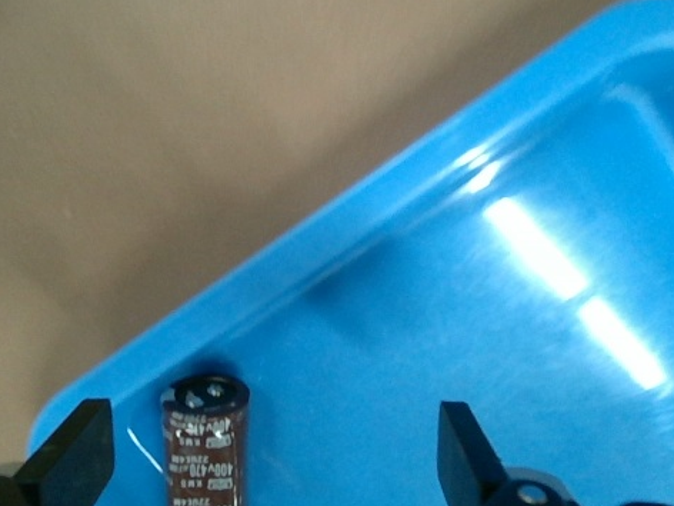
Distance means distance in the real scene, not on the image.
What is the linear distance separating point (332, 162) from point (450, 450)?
0.094m

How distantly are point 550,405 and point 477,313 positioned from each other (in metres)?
0.044

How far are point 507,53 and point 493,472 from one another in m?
0.124

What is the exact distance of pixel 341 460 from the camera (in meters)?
0.208

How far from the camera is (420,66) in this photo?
17.6cm

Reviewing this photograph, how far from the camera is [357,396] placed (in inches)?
7.94

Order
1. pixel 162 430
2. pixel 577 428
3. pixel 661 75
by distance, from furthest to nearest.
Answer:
pixel 577 428, pixel 162 430, pixel 661 75

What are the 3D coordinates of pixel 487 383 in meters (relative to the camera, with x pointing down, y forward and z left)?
(0.046, 0.200, -0.053)

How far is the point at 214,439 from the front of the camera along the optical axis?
0.589 feet

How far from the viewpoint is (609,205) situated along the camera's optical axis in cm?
18.5

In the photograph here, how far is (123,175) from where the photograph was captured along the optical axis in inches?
7.25

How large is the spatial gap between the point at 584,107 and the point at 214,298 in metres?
0.130

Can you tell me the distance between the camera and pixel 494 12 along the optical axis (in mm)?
172

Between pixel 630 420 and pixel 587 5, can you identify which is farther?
pixel 630 420

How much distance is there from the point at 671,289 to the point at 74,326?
20.9 centimetres

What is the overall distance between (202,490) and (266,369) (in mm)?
44

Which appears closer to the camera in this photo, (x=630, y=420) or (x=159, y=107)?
(x=159, y=107)

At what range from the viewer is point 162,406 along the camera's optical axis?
0.596 ft

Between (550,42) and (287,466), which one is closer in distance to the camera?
(550,42)

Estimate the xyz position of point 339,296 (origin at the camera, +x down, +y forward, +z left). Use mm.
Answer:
(15, 192, 0)

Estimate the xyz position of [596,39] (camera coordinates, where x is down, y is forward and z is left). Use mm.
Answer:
(-56, 144, -68)

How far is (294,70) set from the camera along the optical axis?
17.6cm

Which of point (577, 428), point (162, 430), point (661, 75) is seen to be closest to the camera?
point (661, 75)
